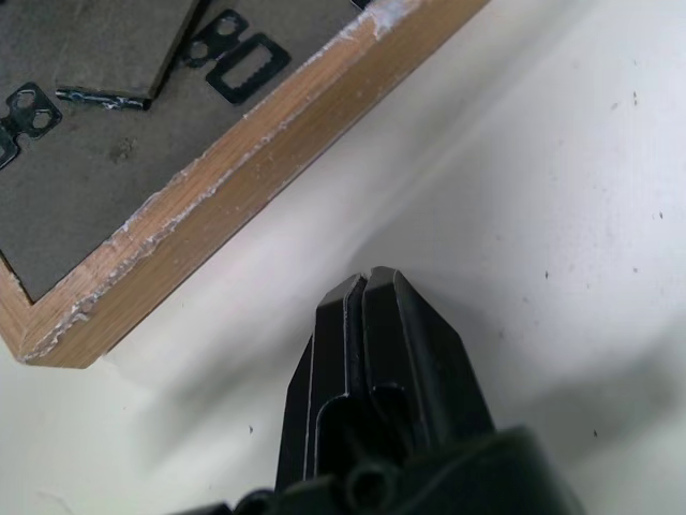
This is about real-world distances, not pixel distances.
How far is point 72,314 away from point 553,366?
0.106 metres

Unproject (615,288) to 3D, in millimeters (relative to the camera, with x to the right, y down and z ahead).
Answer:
(64, 7, 97)

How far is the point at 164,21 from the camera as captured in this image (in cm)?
11.7

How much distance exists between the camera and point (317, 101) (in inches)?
3.97

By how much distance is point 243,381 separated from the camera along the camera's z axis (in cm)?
11.0

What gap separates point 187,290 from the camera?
0.370 ft

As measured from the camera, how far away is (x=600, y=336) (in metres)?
0.095

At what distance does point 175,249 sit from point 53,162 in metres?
0.044

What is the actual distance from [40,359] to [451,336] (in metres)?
0.085

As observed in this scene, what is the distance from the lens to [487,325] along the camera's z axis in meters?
0.099

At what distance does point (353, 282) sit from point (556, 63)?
8.4cm

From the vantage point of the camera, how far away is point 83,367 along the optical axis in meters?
0.104

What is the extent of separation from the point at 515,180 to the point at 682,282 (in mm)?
43

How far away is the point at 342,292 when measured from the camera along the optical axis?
0.279 ft

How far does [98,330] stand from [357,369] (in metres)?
0.065

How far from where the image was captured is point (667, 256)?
0.097 m

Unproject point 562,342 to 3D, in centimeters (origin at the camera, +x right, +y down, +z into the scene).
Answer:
(5.1, 1.9, 9.5)

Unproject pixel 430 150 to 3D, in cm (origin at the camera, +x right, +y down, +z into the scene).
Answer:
(2.5, -2.8, 11.2)
